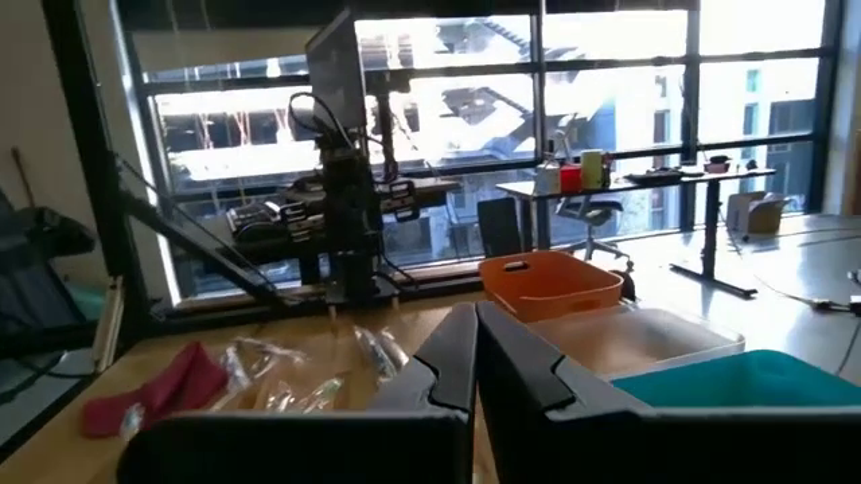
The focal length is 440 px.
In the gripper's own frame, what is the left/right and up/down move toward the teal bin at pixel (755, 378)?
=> It's 10 in right and 7 in down.
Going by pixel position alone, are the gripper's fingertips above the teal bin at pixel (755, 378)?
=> Yes.
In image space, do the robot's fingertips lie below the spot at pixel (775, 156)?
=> Yes.
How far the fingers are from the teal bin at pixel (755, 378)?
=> 15 in in a straight line.
